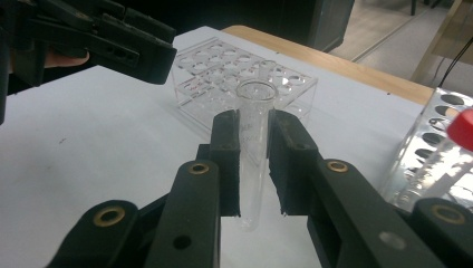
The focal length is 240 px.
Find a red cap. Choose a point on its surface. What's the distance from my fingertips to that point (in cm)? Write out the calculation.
Where the fingertips would meet: at (255, 148), depth ≈ 11.2 cm
Red cap: at (460, 127), depth ≈ 10.8 cm
Ahead = object depth - fingertip depth = 10.8 - 11.2 = -0.4 cm
Right of the fingertips ≈ 9.2 cm
Down from the fingertips ≈ -0.9 cm
Straight-line distance = √(ahead² + right² + down²) = √((-0.4)² + 9.2² + (-0.9)²) = 9.3 cm
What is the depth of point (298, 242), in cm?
20.2
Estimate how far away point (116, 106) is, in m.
0.336
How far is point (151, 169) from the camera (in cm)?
25.7
